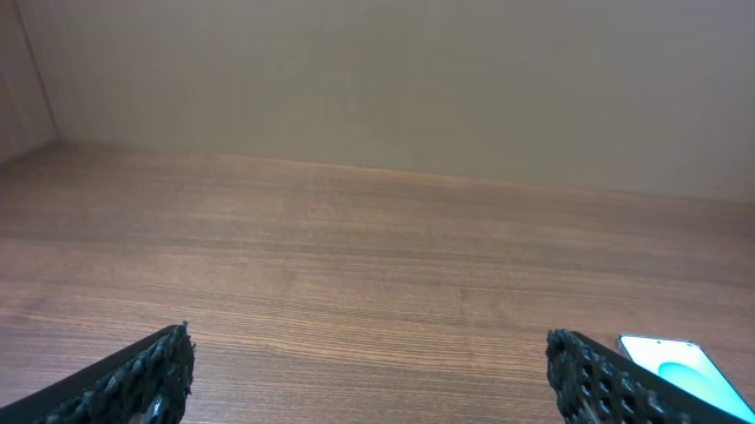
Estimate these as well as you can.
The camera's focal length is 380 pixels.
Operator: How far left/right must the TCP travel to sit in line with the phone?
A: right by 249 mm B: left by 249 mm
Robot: A
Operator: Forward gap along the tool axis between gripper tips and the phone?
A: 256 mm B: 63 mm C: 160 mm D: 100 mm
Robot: C
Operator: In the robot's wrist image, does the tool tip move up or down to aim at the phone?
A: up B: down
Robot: B
